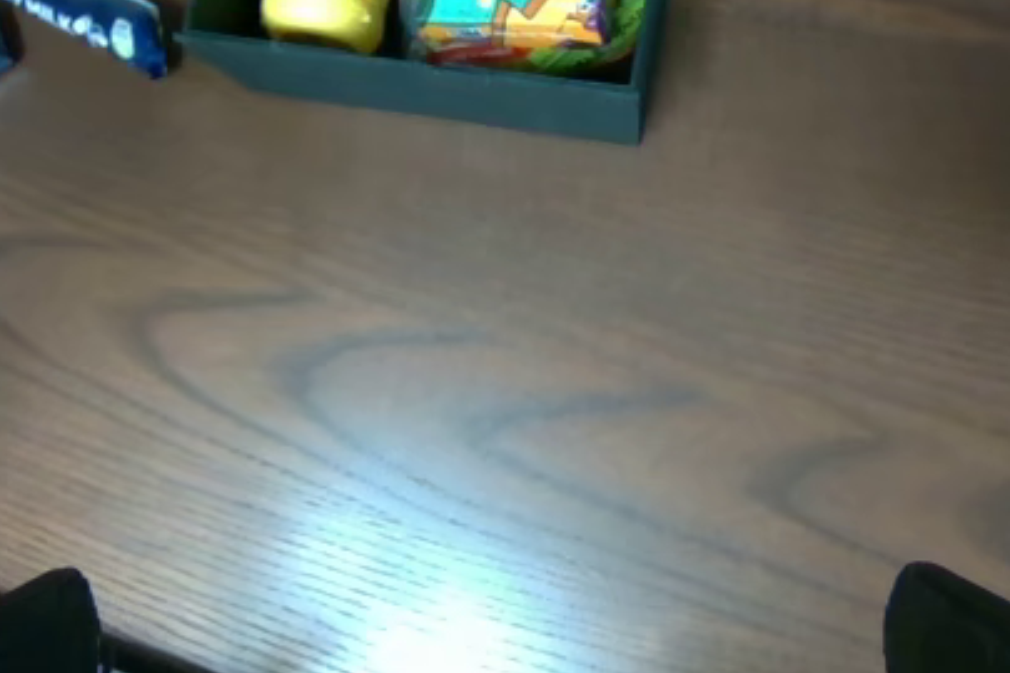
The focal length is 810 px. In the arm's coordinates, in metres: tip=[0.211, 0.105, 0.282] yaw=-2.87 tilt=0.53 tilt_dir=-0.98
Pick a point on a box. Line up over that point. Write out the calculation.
Box: pixel (577, 108)
Where the gripper would land: (594, 449)
Gap right in the picture ≈ -0.003 m
Gap up in the picture ≈ 0.148 m
Picture right, in the arm's axes = (cos(yaw), sin(yaw)) = (cos(-2.87), sin(-2.87)) = (-0.963, -0.268)
Picture up, in the arm's axes = (-sin(yaw), cos(yaw)) = (0.268, -0.963)
Move = gap right × picture right + gap up × picture up = -0.003 × (-0.963, -0.268) + 0.148 × (0.268, -0.963) = (0.043, -0.142) m
New position = tip + move = (0.211, 0.105) + (0.043, -0.142) = (0.254, -0.037) m
Length of the move = √(0.043² + (-0.142)²) = 0.148 m
Lined up to begin with (within 0.02 m)? 0.148 ≥ 0.02, so no
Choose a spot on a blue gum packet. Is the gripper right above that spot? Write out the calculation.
Blue gum packet: pixel (91, 8)
Where the gripper would land: (594, 449)
Gap right in the picture ≈ -0.250 m
Gap up in the picture ≈ 0.220 m
Picture right, in the arm's axes = (cos(yaw), sin(yaw)) = (cos(-2.87), sin(-2.87)) = (-0.963, -0.268)
Picture up, in the arm's axes = (-sin(yaw), cos(yaw)) = (0.268, -0.963)
Move = gap right × picture right + gap up × picture up = -0.250 × (-0.963, -0.268) + 0.220 × (0.268, -0.963) = (0.300, -0.145) m
New position = tip + move = (0.211, 0.105) + (0.300, -0.145) = (0.511, -0.040) m
Length of the move = √(0.300² + (-0.145)²) = 0.333 m
Lined up (within 0.02 m)? 0.333 ≥ 0.02, so no
